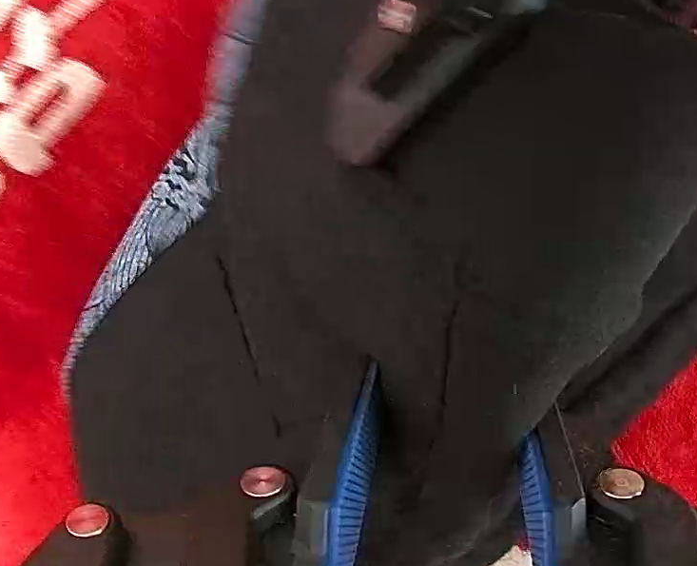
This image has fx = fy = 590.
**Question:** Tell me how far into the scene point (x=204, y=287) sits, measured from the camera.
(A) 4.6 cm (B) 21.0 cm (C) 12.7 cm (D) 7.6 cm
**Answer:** (B)

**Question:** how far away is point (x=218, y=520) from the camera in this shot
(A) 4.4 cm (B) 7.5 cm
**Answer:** (B)

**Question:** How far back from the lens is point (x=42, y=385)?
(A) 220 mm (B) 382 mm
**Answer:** (B)

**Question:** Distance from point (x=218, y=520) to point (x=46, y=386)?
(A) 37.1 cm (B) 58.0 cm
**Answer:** (A)

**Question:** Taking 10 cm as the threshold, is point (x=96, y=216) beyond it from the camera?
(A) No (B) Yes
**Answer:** (B)

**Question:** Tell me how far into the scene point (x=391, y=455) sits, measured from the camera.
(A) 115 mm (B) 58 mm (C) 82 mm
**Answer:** (A)

